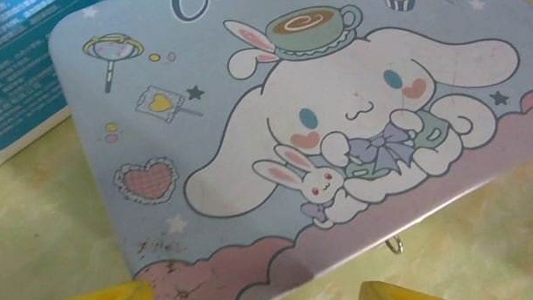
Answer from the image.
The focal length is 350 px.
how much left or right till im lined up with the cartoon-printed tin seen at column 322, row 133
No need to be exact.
2 cm right

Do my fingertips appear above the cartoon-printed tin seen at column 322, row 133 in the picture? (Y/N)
N

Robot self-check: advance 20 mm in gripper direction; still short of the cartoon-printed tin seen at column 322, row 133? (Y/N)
Y

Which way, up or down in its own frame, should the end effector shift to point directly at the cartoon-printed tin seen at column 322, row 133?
up

